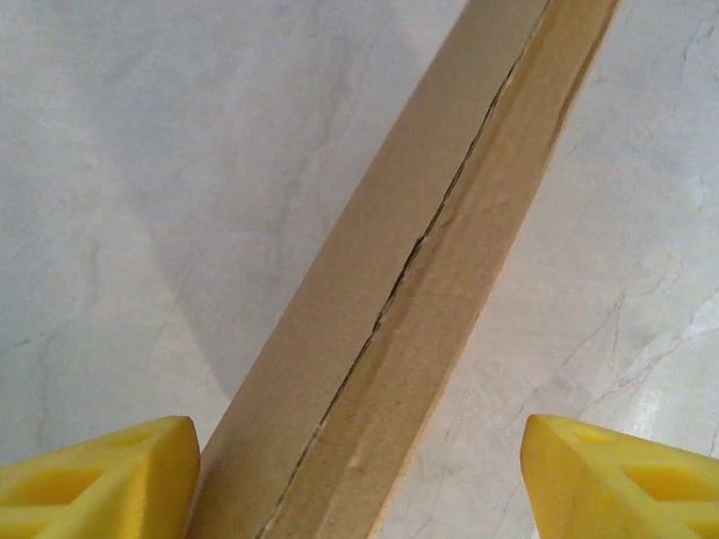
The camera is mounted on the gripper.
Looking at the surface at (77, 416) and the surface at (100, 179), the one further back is the surface at (100, 179).
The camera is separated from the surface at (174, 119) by 30.1 cm.
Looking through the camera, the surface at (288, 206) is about 28.1 cm away.
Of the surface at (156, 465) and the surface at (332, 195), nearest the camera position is the surface at (156, 465).
